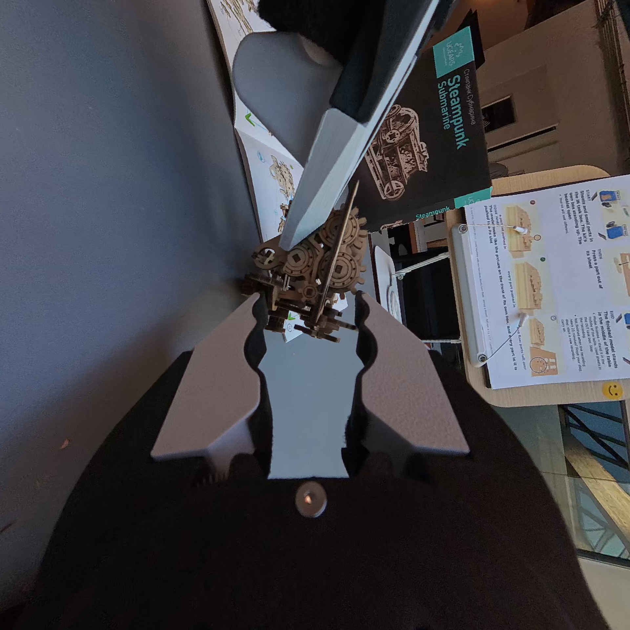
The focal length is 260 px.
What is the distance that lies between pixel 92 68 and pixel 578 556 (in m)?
5.46

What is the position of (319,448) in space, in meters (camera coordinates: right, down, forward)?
(0.003, 0.113, 0.224)

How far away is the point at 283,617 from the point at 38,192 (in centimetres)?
13.1

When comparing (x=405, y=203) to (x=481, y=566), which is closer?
(x=481, y=566)

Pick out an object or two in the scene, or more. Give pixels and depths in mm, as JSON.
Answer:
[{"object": "wooden board", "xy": [512, 395], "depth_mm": 385}, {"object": "dark kit box", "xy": [443, 136], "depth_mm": 324}, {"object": "model", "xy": [313, 269], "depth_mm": 135}]

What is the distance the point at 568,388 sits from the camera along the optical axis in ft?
1.23

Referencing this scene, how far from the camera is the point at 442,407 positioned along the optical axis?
0.07 meters

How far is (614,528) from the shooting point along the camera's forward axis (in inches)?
122.16

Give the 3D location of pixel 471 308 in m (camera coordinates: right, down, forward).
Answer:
(0.226, -0.009, 0.382)

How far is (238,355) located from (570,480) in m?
4.97

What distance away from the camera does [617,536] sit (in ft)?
10.15

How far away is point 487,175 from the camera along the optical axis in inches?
12.06

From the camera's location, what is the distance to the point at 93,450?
3.61 inches

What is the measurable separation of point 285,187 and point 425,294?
1.27 metres

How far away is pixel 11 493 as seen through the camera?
0.07m

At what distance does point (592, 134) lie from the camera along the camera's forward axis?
3365 mm

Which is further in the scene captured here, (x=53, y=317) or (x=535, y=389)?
(x=535, y=389)
